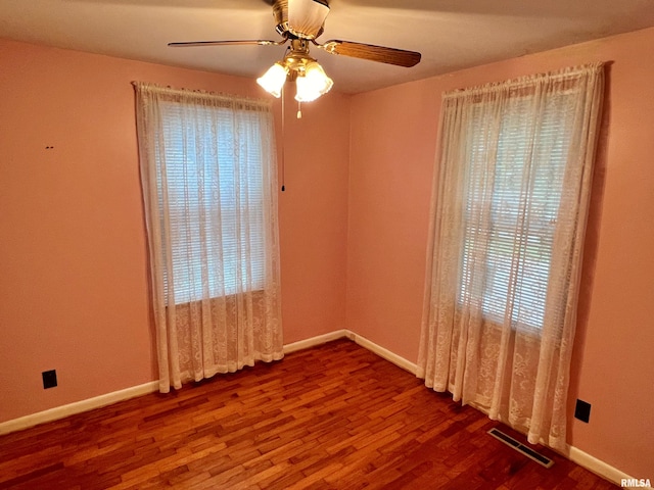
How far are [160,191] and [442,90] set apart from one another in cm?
213

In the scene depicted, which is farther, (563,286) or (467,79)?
(467,79)

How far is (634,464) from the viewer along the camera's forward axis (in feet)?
6.75

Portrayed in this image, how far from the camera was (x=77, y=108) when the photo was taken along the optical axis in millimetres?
2426

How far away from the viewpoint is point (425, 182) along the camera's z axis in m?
3.02

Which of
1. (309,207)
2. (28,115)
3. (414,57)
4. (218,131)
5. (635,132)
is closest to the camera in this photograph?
(414,57)

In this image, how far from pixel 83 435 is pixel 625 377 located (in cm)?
319

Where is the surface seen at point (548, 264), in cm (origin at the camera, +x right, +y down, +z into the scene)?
(129, 12, 226)

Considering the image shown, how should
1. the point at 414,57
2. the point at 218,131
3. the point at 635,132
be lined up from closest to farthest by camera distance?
the point at 414,57
the point at 635,132
the point at 218,131

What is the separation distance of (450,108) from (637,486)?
8.03ft

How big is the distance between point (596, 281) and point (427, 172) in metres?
1.35

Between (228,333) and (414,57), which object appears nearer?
(414,57)

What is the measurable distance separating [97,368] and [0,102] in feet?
5.81

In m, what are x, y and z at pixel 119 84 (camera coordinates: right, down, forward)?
(-1.36, -1.05, 2.53)

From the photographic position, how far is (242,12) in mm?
1737

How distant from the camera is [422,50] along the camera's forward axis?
225 centimetres

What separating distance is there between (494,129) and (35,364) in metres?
3.30

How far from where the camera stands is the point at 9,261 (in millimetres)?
2342

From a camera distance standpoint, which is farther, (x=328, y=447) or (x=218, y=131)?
(x=218, y=131)

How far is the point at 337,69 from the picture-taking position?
271 cm

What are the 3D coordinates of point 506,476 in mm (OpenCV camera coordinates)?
(1008, 1301, 2178)

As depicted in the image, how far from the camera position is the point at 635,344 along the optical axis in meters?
2.01

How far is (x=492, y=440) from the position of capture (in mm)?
2469
